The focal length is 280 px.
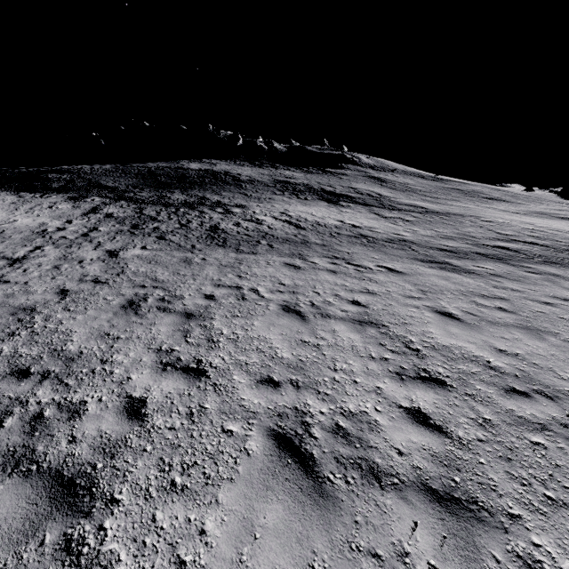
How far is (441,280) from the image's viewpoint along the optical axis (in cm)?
1030

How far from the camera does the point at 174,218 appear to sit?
752 inches

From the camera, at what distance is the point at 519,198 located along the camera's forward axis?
2062 inches

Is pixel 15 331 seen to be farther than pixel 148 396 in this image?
Yes

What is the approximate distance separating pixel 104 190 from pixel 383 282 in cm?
2995

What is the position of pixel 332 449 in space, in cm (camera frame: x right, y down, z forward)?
(60, 208, 358)

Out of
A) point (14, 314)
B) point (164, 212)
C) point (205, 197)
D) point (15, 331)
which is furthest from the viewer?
point (205, 197)

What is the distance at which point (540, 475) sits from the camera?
3365 mm

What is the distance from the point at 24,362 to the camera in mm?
5012

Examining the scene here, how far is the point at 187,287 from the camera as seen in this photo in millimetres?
8617

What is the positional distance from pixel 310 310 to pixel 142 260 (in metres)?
7.48

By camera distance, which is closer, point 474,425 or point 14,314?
point 474,425

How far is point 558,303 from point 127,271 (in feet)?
45.4

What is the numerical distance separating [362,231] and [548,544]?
56.2ft

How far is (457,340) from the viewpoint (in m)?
6.25

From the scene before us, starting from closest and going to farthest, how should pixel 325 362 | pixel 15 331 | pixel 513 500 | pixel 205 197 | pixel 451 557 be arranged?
1. pixel 451 557
2. pixel 513 500
3. pixel 325 362
4. pixel 15 331
5. pixel 205 197

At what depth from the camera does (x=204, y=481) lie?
10.3ft

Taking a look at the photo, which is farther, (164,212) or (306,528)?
(164,212)

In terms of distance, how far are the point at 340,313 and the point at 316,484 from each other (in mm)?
4551

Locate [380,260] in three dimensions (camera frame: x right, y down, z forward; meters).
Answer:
(4.32, -1.10, 12.74)

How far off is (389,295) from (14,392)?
859 centimetres

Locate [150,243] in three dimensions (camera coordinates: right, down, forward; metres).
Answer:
(-6.40, -1.98, 13.62)

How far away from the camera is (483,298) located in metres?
8.78
